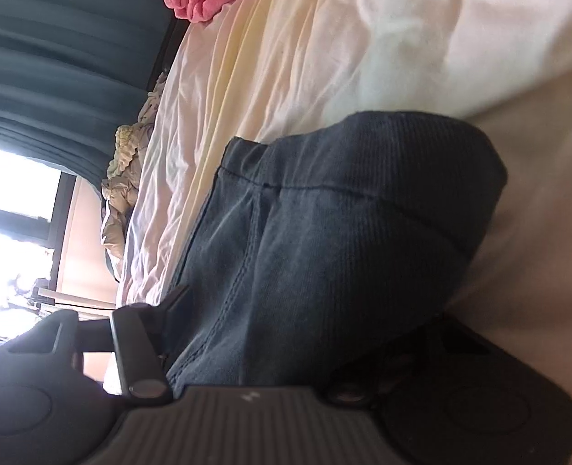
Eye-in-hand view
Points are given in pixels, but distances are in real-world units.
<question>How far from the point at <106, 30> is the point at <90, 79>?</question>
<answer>Estimated: 0.29m.</answer>
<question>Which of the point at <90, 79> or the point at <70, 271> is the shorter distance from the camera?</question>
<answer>The point at <90, 79>, by the look of it.</answer>
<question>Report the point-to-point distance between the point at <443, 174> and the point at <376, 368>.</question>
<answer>Just about 0.04m.</answer>
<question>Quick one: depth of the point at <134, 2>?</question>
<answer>Close to 1.35m.</answer>
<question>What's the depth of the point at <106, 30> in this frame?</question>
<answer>That's 1.32m.</answer>
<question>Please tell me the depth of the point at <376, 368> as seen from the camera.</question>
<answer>Maybe 0.07m.</answer>
